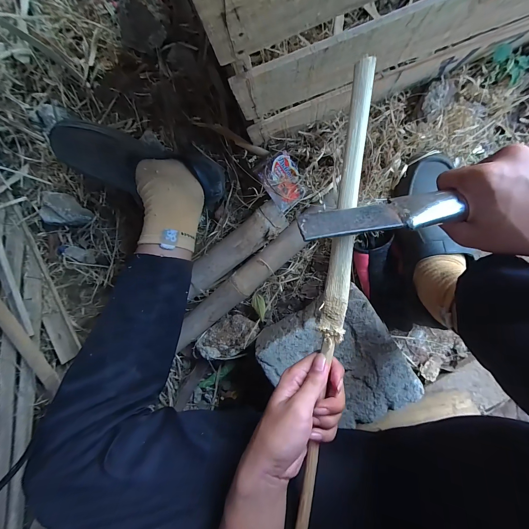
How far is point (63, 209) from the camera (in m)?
0.497
